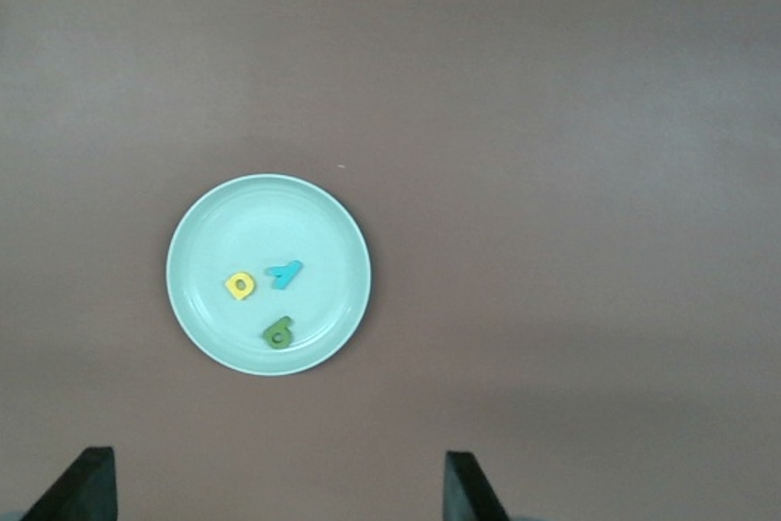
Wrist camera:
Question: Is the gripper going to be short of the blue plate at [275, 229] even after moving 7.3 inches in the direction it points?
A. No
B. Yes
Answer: B. Yes

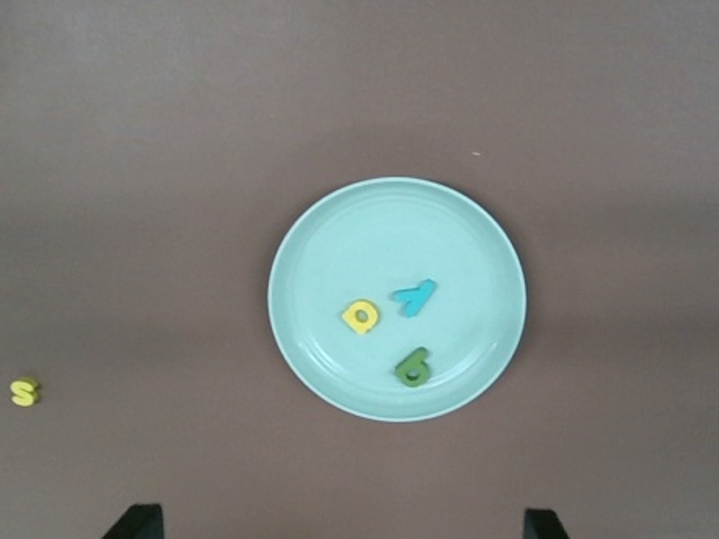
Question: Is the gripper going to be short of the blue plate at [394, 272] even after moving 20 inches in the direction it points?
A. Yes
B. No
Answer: B. No

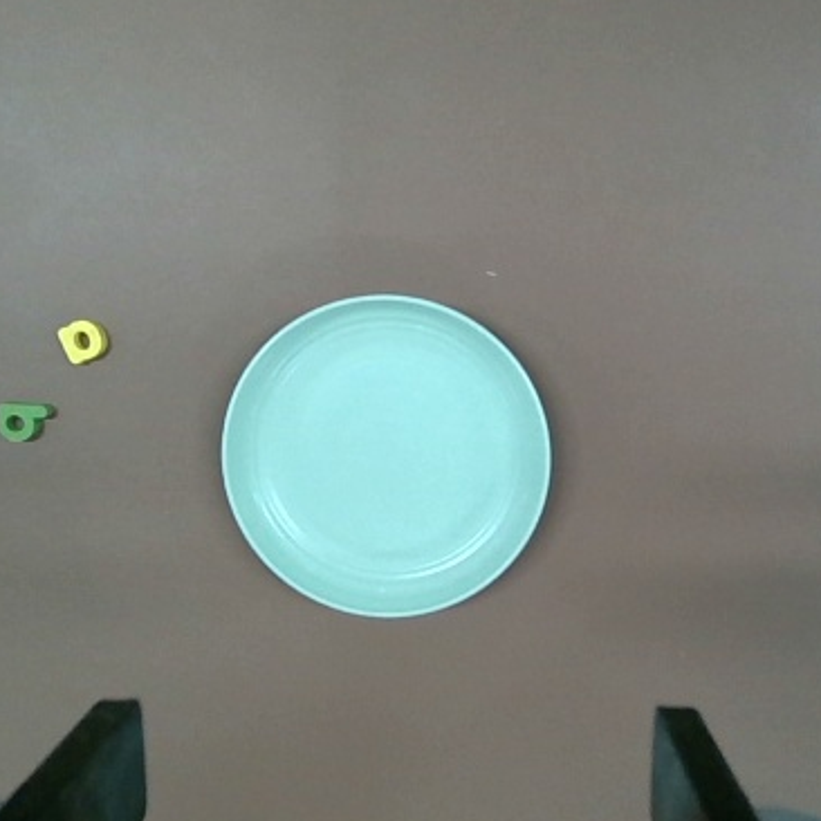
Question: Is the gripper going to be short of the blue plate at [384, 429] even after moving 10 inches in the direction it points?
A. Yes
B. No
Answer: A. Yes

